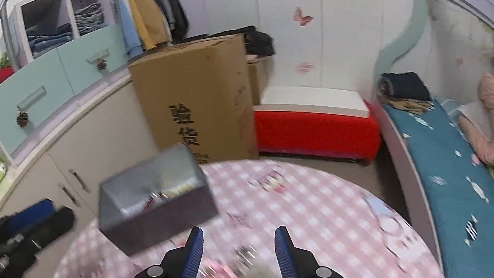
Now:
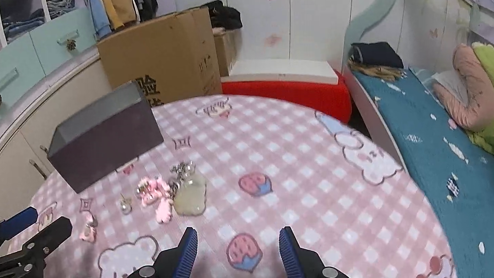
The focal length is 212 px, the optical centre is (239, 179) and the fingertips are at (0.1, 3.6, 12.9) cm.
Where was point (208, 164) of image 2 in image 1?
[268, 250]
